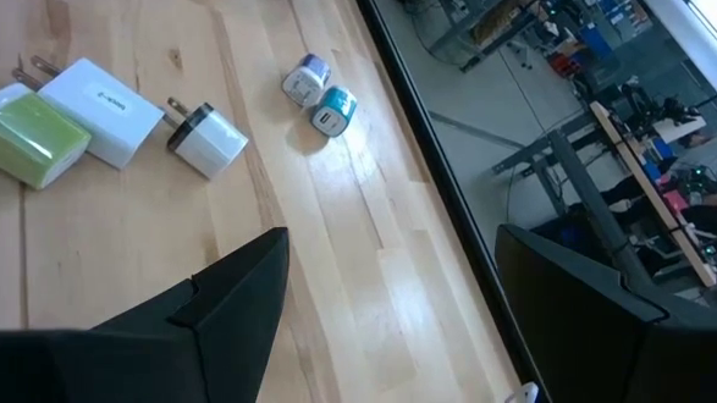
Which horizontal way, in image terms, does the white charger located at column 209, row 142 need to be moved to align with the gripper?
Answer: Right.
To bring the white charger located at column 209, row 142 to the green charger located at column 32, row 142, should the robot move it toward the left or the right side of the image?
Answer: Left.
